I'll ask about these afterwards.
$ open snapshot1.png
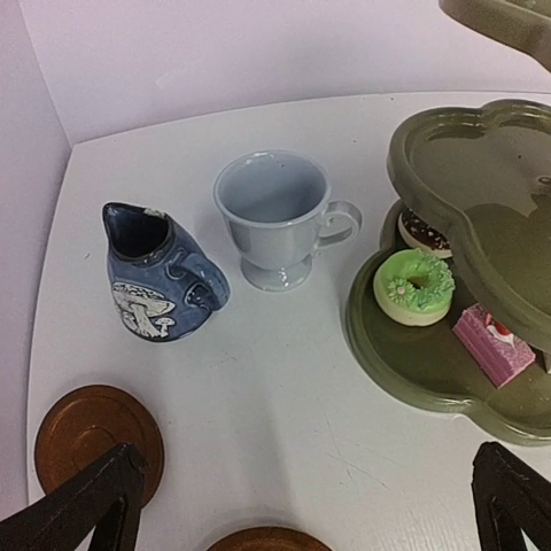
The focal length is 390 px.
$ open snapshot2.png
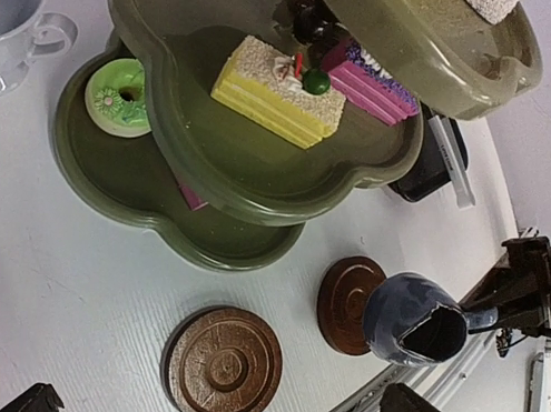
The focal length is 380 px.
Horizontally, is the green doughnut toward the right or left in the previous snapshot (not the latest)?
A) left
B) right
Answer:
B)
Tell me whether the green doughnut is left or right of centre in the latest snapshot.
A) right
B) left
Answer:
B)
